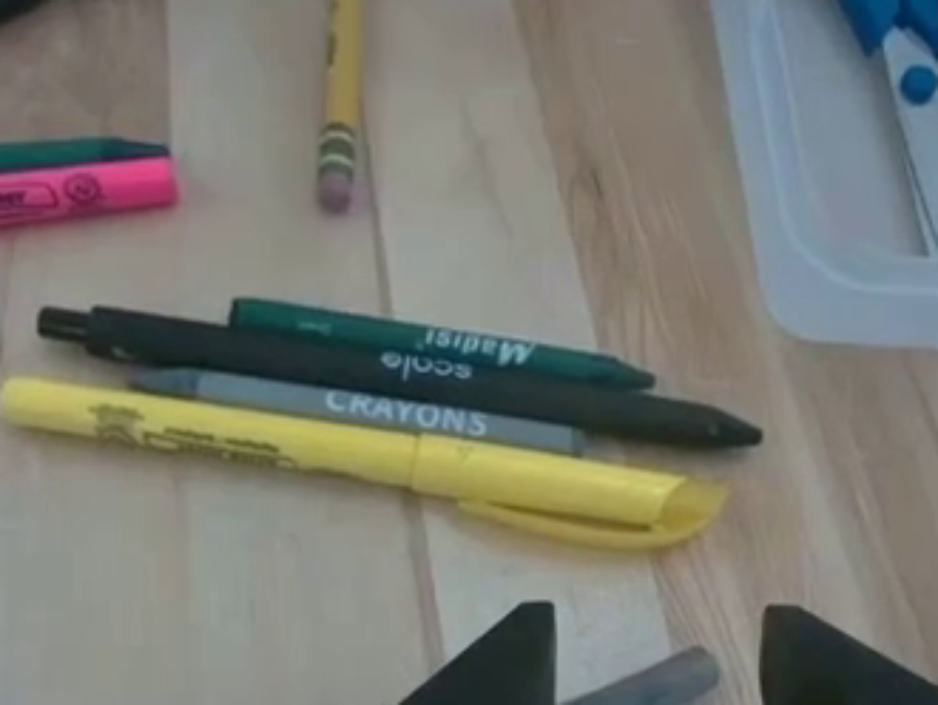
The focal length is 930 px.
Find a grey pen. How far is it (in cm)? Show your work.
Pixel: (308, 402)
Endpoints: (132, 376), (585, 441)
Size in pixels = sqrt((585 - 132)**2 + (441 - 376)**2) = 458 px
Actual size ~ 8.8 cm
Distance from the camera = focal length * actual size / size in pixels = 930 * 8.8 / 458 = 17.9 cm
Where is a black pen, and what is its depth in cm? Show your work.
Pixel: (120, 334)
Endpoints: (37, 321), (759, 433)
Size in pixels = sqrt((759 - 37)**2 + (433 - 321)**2) = 731 px
Actual size ~ 14.4 cm
Distance from the camera = focal length * actual size / size in pixels = 930 * 14.4 / 731 = 18.3 cm
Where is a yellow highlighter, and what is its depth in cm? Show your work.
Pixel: (601, 504)
Endpoints: (2, 405), (706, 522)
Size in pixels = sqrt((706 - 2)**2 + (522 - 405)**2) = 714 px
Actual size ~ 13.2 cm
Distance from the camera = focal length * actual size / size in pixels = 930 * 13.2 / 714 = 17.2 cm
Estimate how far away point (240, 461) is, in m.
0.176
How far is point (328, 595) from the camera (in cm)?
17.0
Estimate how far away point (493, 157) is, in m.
0.224
